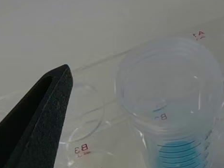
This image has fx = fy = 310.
Input: How far away does the surface at (x=76, y=98) sit from the point where this was shot in m? Round it. Number only.
Output: 0.24
Input: Can you tell how far the surface at (x=123, y=115) is from the camera in m? Round it. Number only.
Output: 0.23
Input: Is the surface at (x=68, y=14) farther from the camera than the surface at (x=216, y=159), or is it the other way around?
Output: surface at (x=68, y=14)
Input: How long would a straight line from the surface at (x=118, y=13) to the surface at (x=76, y=98) be in m? Round it. Number only.
Output: 0.09
